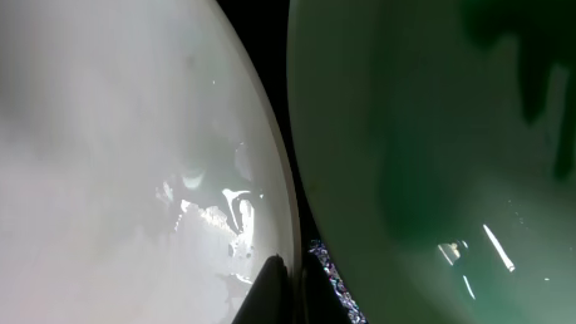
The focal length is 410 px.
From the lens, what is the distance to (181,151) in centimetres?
10.2

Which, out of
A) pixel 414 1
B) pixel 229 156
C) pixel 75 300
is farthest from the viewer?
pixel 75 300

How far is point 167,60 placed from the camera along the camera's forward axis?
0.094 meters

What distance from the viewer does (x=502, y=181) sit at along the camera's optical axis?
8.9cm

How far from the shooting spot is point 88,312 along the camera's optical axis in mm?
125

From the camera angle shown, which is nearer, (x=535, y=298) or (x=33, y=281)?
(x=535, y=298)

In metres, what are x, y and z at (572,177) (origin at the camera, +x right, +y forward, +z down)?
(0.060, 0.086, 0.003)

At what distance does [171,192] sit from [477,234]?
0.075m

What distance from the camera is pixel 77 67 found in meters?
0.100

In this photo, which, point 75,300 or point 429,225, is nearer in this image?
point 429,225

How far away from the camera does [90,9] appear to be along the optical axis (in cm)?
9.4

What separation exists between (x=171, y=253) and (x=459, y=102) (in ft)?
0.268

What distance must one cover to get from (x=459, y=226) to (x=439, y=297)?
0.017 metres

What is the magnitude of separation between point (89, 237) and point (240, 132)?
5.8 centimetres

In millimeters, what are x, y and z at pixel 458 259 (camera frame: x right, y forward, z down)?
(39, 94, 22)

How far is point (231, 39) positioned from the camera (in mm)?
91

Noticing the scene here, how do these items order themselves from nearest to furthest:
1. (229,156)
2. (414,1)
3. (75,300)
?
(414,1), (229,156), (75,300)

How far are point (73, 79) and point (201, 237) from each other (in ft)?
0.171

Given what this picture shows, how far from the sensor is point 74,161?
0.110 meters

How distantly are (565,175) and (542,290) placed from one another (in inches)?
1.07

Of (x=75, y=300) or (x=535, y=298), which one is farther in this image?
(x=75, y=300)

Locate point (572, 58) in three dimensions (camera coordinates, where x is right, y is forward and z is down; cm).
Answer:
(5.6, 7.9, -2.0)

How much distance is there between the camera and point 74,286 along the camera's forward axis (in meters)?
0.123
